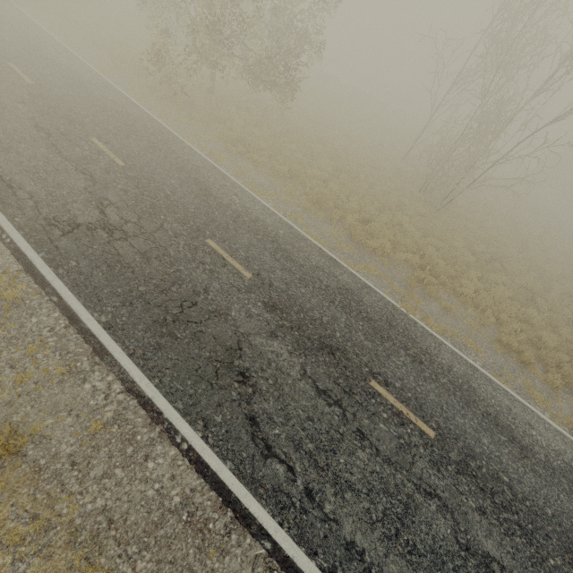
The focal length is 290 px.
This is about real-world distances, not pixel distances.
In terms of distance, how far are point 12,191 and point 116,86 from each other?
387 inches

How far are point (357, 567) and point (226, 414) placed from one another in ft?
10.3

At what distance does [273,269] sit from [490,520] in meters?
7.31

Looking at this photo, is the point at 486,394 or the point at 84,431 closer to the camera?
the point at 84,431

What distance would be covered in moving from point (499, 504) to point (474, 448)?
106 centimetres

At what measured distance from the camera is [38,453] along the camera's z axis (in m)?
4.23

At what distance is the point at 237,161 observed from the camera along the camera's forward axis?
43.2 feet

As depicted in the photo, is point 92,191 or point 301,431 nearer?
point 301,431

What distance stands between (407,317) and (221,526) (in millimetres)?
7565

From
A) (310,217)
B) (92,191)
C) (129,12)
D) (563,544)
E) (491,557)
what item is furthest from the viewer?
(129,12)

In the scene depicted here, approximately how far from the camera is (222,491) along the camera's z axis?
4.61 meters

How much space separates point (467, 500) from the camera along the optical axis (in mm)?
5770

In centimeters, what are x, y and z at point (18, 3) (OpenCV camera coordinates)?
(-1600, -1691, 1709)

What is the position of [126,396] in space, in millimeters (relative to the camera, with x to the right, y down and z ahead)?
(-2841, 1950, 5094)

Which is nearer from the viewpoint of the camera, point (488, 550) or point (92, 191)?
point (488, 550)

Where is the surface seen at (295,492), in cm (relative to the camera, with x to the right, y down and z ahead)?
(14, 351, 487)

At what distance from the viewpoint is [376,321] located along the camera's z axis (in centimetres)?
859

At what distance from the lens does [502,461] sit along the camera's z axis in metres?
6.73

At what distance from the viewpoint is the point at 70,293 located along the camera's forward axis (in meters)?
5.89

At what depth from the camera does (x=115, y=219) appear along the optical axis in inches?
299

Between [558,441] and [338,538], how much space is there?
7.45 metres

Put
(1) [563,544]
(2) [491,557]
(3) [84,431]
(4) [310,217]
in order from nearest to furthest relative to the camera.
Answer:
(3) [84,431], (2) [491,557], (1) [563,544], (4) [310,217]

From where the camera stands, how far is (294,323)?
7.32 metres
